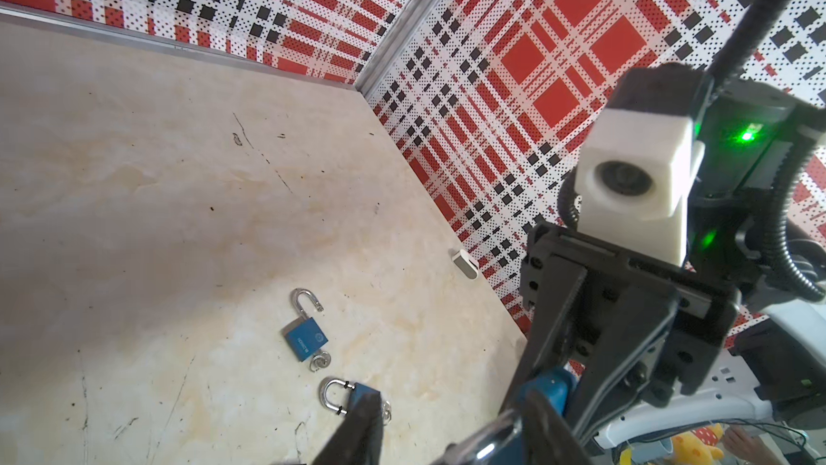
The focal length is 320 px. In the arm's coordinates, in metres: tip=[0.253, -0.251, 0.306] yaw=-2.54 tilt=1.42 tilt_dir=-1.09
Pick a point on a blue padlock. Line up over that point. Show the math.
Blue padlock: pixel (307, 338)
Going straight down, the gripper lands: below the picture
Offset right in the picture ≈ 0.018 m
Offset up in the picture ≈ 0.177 m
Picture right, in the arm's axes = (cos(yaw), sin(yaw)) = (cos(-2.54), sin(-2.54)) = (-0.824, -0.566)
Picture up, in the arm's axes = (-sin(yaw), cos(yaw)) = (0.566, -0.824)
Move = offset right × picture right + offset up × picture up = 0.018 × (-0.824, -0.566) + 0.177 × (0.566, -0.824) = (0.085, -0.156) m
Goal = tip + move = (0.253, -0.251) + (0.085, -0.156) = (0.338, -0.407) m
Length of the move = √(0.085² + (-0.156)²) = 0.178 m
Already lined up (within 0.02 m)? 0.178 ≥ 0.02, so no
